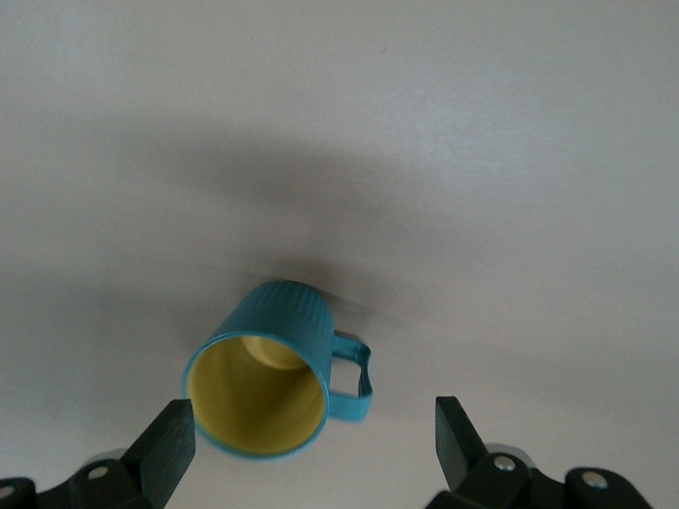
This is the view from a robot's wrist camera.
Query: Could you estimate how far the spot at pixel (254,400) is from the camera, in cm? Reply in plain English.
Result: That's 28.4 cm.
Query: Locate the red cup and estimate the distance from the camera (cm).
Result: I don't see any red cup in this image.
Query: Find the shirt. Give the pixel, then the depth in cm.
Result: I can't spot any shirt.
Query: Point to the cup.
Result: (279,366)
